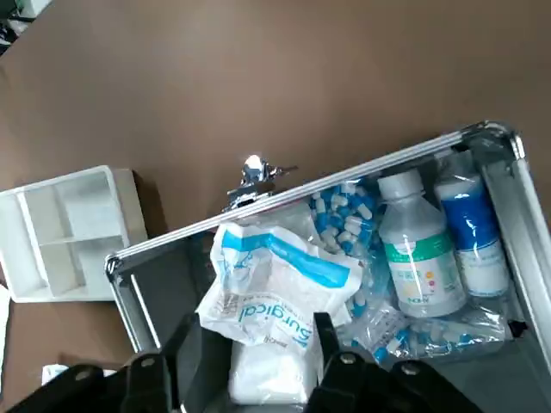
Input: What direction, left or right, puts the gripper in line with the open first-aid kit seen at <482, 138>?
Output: right
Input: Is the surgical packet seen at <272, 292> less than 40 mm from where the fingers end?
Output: no
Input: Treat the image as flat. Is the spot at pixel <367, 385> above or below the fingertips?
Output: below
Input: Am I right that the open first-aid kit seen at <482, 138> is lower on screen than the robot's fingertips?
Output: no
